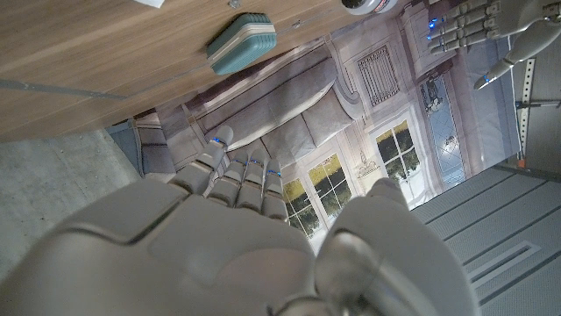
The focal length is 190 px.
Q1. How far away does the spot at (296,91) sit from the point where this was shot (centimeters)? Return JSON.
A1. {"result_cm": 75.1}

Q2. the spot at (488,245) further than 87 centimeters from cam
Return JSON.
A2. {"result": true}

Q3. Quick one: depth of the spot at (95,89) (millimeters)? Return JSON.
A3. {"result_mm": 334}

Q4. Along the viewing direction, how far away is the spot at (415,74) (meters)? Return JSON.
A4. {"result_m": 0.831}

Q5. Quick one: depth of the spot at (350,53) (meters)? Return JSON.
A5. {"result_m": 0.774}

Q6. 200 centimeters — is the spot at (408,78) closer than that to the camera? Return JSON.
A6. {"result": true}

